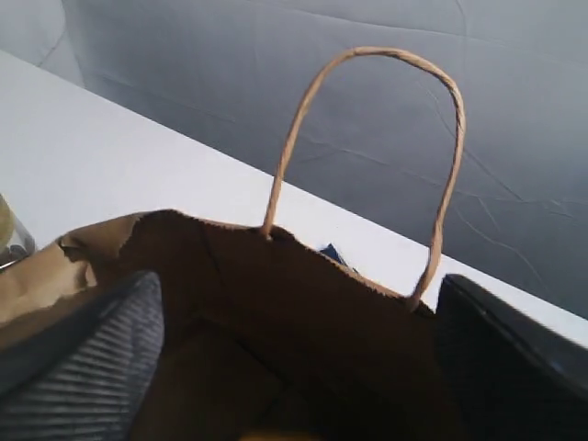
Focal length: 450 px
**Distance of the spot at (x=546, y=252) relative to the spot at (x=559, y=121) in inches?**
Around 9.6 in

**Camera-to-spot at (x=559, y=121) range in inches?**
Around 25.4 in

**Say whether the spot at (x=546, y=252) is located less than 10 in from the camera that shot this. Reply YES or NO.**
NO

**Quick sanity check: the spot at (x=451, y=289) more than 2 in out from the camera? Reply YES or NO.**
YES

**Hey, which is nearer the camera, the spot at (x=480, y=32) or the spot at (x=524, y=307)?**
The spot at (x=524, y=307)

**Which is nearer in depth, the spot at (x=356, y=18) or the spot at (x=52, y=217)?**
The spot at (x=52, y=217)

**Q: distance between the spot at (x=52, y=217) and the spot at (x=480, y=32) in inches?**
Around 23.6 in

